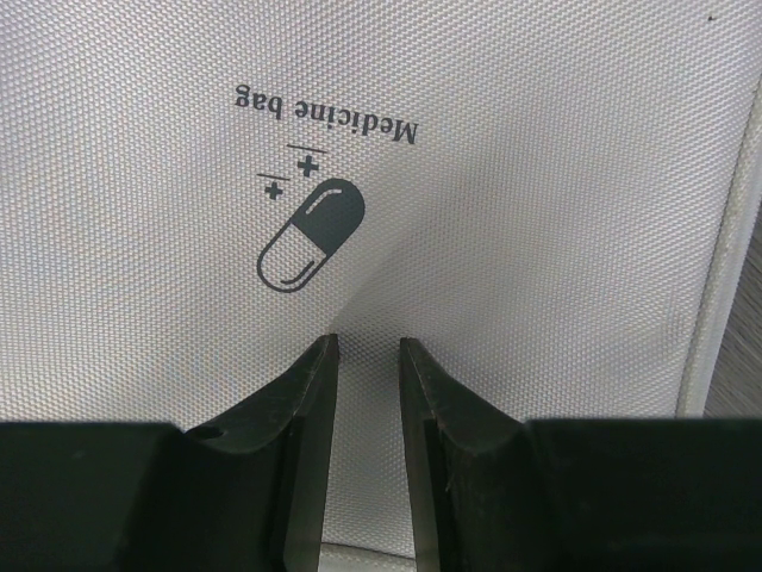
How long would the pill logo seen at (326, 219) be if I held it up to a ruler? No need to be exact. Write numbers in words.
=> Four centimetres
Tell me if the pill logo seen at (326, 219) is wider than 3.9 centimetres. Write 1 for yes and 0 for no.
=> 0
